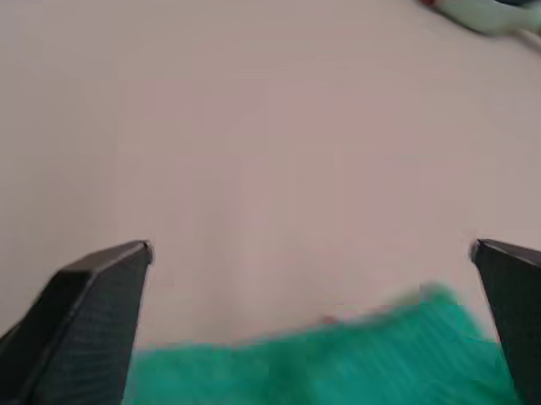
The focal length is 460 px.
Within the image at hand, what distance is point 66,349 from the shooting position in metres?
0.061

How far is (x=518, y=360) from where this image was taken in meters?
0.083

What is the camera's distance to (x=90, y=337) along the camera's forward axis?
2.71 inches

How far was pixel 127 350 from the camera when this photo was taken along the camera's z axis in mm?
86

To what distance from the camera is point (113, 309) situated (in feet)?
0.259

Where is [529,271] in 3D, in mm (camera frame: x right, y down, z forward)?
(45, 12, 80)

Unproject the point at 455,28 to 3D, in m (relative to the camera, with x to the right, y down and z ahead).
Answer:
(0.203, -0.190, 0.504)

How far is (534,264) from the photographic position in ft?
0.258

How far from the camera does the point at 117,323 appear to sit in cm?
8.1

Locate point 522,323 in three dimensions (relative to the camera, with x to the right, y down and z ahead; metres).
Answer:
(0.045, 0.022, 0.082)

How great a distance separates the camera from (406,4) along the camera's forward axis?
510mm

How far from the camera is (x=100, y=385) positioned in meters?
0.072
